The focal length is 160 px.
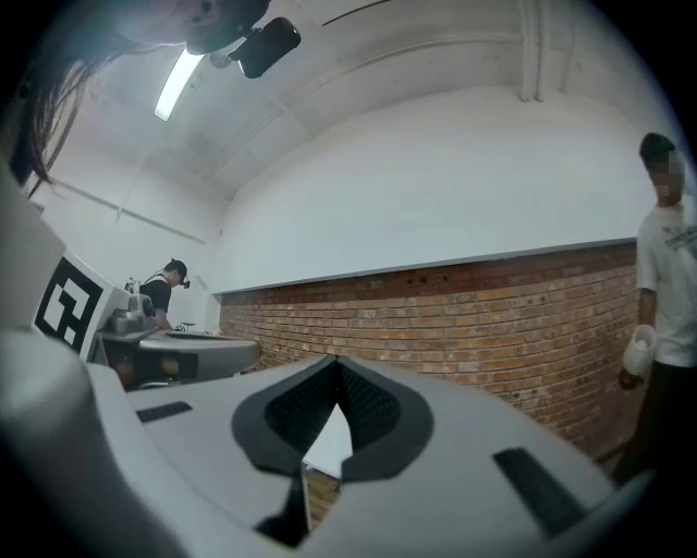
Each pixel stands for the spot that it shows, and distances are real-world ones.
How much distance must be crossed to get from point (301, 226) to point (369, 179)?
60.0cm

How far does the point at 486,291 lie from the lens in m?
0.68

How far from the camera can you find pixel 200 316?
1677mm

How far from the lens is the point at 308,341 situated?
1107 mm

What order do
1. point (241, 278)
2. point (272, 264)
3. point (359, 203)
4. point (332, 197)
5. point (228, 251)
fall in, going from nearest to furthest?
point (359, 203) → point (332, 197) → point (272, 264) → point (241, 278) → point (228, 251)

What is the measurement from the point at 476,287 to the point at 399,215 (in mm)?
561

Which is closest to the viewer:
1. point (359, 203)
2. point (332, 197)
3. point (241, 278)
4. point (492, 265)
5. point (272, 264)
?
point (492, 265)

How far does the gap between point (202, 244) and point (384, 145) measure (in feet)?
8.10

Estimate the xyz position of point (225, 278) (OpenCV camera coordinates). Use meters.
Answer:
(-1.325, 0.011, 1.651)

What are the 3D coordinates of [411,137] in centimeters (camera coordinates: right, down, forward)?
(50.0, -101.6, 93.3)

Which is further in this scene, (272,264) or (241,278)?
(241,278)

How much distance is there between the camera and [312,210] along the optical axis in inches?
46.74

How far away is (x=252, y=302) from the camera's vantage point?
1.54 m

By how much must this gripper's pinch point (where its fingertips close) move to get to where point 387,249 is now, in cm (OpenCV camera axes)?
(24.3, -20.3, 73.4)

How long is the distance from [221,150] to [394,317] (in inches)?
109.14

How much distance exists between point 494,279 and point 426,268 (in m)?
0.37

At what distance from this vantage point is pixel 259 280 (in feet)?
4.29

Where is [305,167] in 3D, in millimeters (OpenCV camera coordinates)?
(-359, -1077, 1413)

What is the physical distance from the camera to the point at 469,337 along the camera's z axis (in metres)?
0.67

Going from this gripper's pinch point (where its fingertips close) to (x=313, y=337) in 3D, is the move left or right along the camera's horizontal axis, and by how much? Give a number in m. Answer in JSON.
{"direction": "left", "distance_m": 0.196}

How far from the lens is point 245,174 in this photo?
1.98 metres

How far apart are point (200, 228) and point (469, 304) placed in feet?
9.87

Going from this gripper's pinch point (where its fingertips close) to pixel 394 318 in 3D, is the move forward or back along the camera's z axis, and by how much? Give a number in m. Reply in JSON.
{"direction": "forward", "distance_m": 0.770}

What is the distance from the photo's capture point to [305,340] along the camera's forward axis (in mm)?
1123

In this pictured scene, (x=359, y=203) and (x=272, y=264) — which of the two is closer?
(x=359, y=203)

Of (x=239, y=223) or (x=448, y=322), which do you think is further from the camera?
(x=239, y=223)

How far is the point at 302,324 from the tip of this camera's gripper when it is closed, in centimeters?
114.2
